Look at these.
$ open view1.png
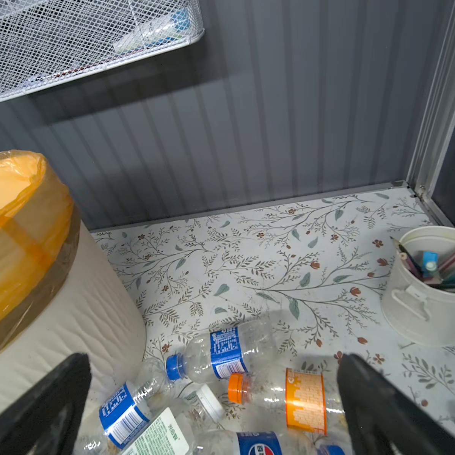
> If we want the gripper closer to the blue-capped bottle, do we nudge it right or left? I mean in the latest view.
left
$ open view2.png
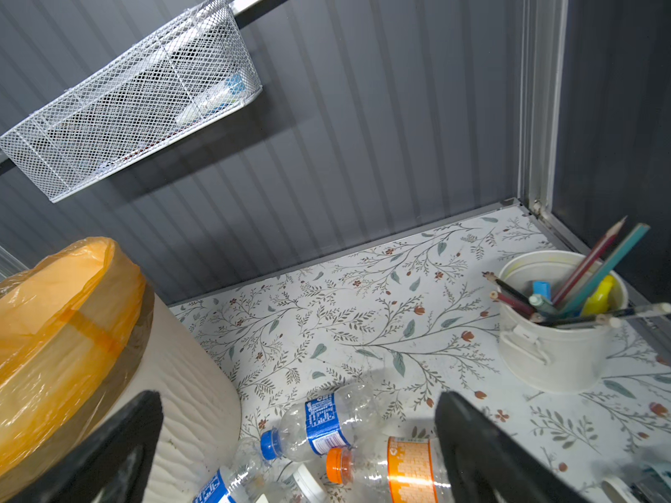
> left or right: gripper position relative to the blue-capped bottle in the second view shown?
right
